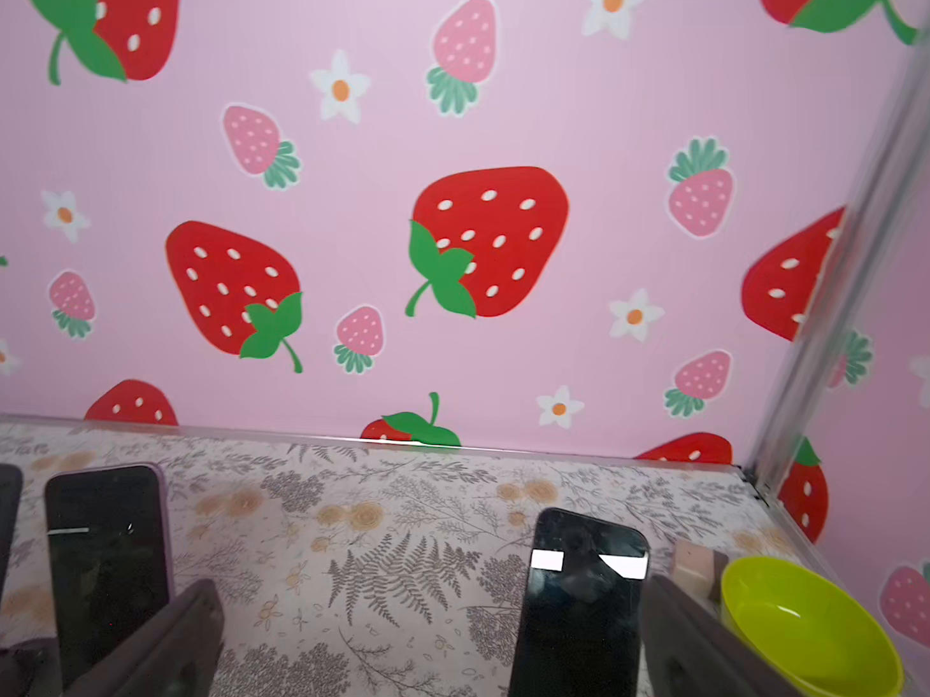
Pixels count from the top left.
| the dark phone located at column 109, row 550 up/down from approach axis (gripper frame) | Down by 5.9 inches |
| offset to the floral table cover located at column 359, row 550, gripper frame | Left by 2.8 inches, down by 11.4 inches, forward by 10.3 inches |
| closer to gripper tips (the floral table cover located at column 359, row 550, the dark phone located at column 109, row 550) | The dark phone |
